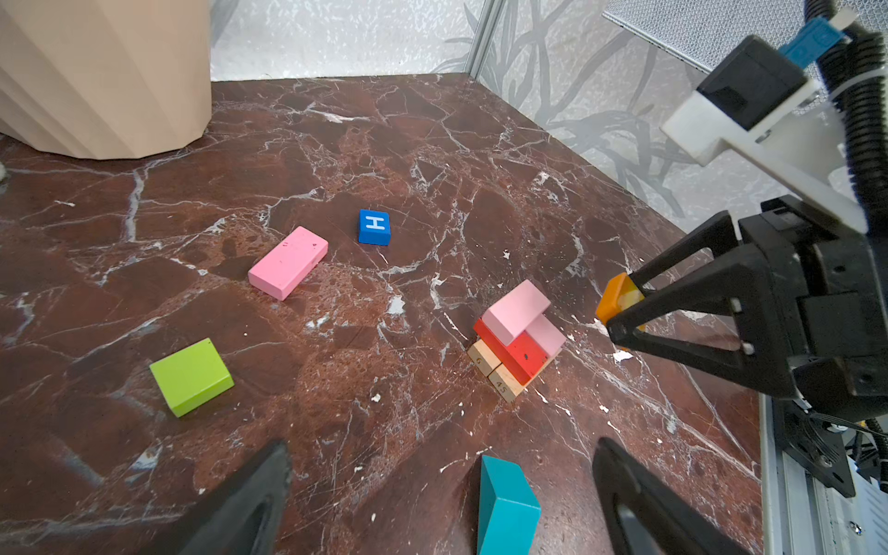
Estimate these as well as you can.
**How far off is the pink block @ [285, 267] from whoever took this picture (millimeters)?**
~245 mm.

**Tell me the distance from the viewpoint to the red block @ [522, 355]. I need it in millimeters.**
~250 mm.

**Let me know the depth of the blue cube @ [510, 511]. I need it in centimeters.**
~18.2 cm.

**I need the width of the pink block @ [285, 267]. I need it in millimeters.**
~33 mm.

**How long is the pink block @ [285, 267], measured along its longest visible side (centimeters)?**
~6.1 cm.

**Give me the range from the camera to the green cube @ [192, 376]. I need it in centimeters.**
~18.1 cm.

